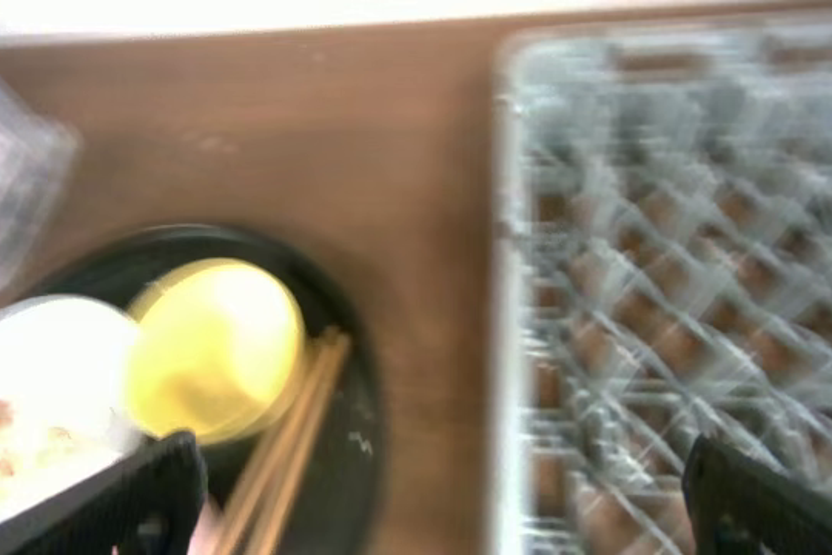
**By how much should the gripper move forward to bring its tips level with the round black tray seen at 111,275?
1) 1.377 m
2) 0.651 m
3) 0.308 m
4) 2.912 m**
3

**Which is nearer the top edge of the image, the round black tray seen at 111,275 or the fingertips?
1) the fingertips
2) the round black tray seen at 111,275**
2

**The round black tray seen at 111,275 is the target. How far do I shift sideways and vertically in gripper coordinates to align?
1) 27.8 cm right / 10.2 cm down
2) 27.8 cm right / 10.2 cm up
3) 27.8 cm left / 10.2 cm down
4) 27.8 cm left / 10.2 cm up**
3

